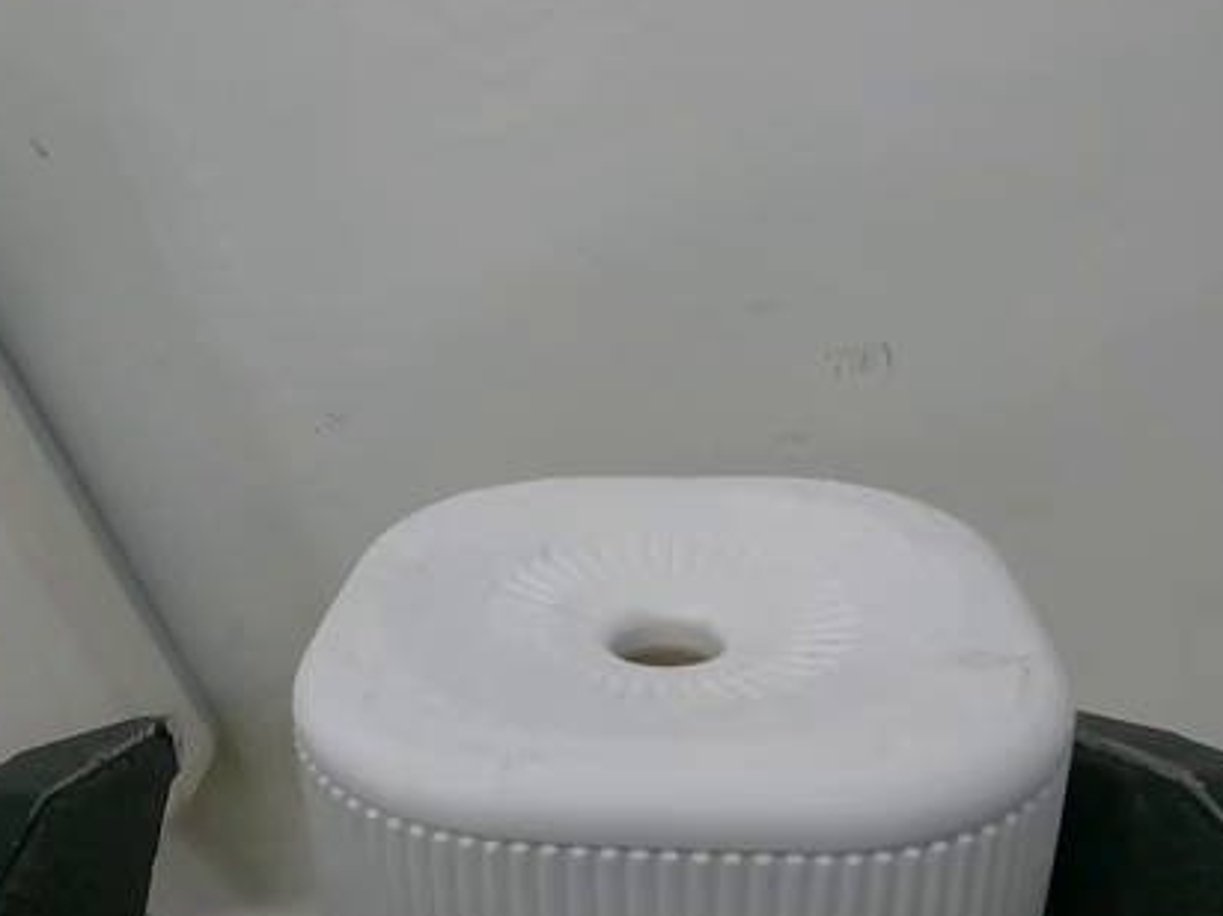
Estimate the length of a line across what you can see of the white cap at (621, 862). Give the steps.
Real span ≈ 5.0 cm
Endpoints: (316, 862), (1048, 862)
Apparent span = 1048 − 316 = 732 px
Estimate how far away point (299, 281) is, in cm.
20.7
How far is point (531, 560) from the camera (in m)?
0.101
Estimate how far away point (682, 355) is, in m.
0.203
